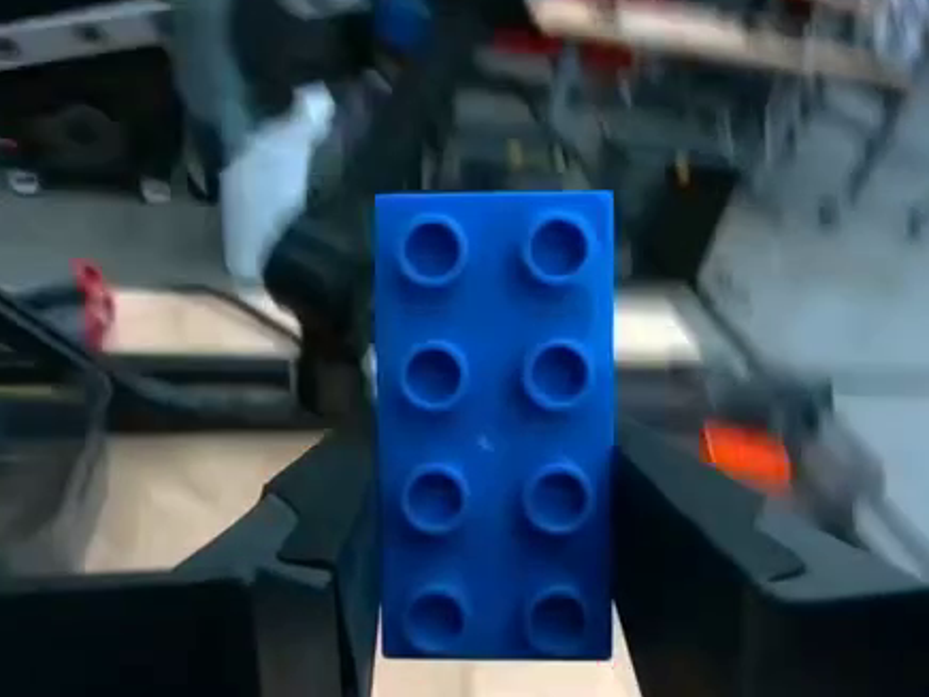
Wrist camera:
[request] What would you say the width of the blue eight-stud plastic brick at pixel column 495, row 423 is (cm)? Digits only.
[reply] 2.9
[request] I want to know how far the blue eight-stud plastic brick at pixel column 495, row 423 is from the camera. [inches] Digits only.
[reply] 3.4
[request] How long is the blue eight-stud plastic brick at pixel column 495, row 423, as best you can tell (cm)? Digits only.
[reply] 5.8
